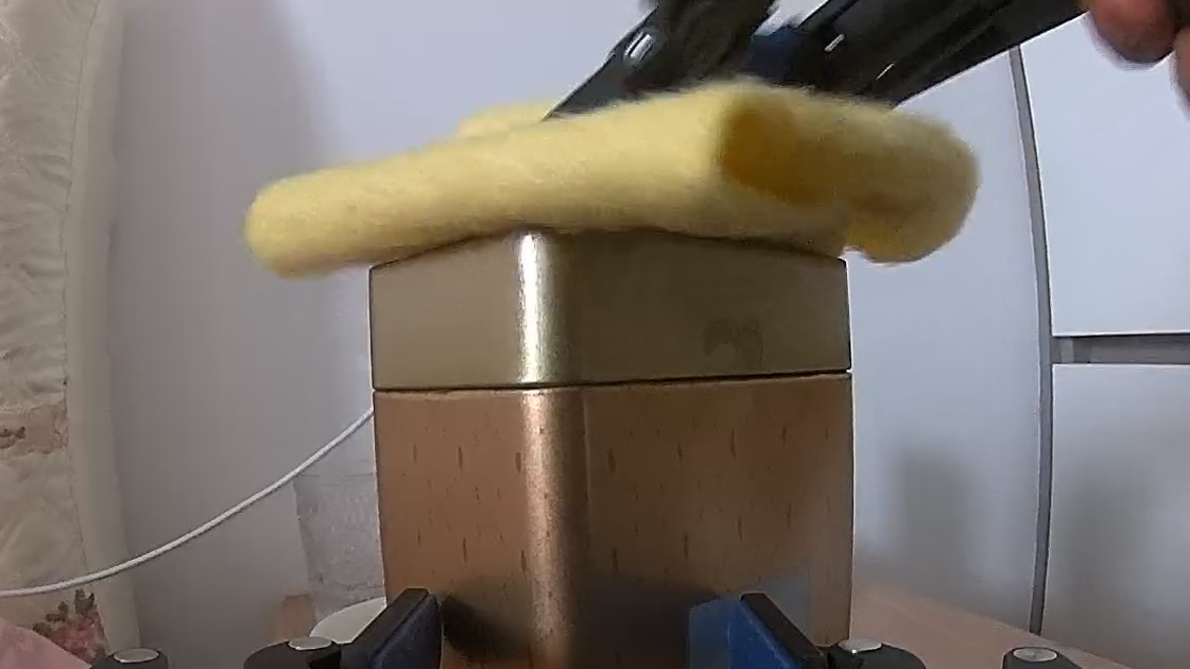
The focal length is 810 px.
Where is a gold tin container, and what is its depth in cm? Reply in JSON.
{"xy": [615, 425], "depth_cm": 12.7}
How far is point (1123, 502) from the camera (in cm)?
64.8
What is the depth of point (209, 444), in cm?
58.7
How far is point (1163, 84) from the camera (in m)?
0.546
